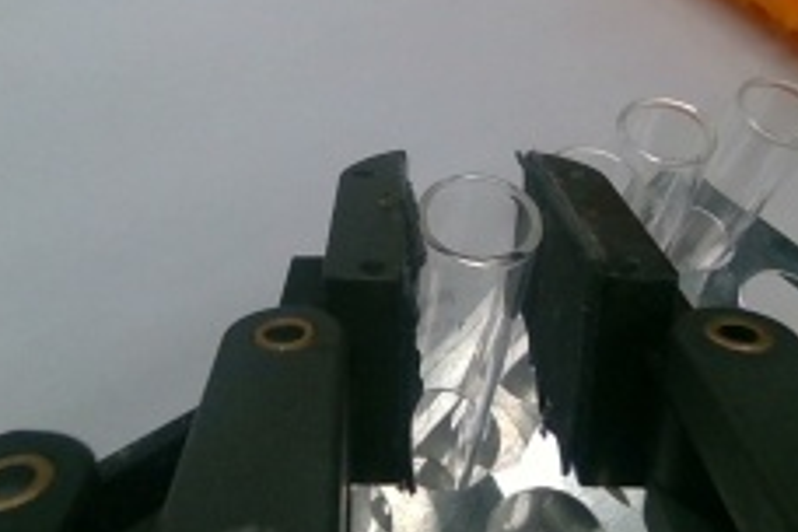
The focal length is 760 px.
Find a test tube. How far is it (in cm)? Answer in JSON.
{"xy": [477, 215], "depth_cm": 9.7}
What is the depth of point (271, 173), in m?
0.254
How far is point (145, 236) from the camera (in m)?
0.233
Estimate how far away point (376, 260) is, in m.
0.084
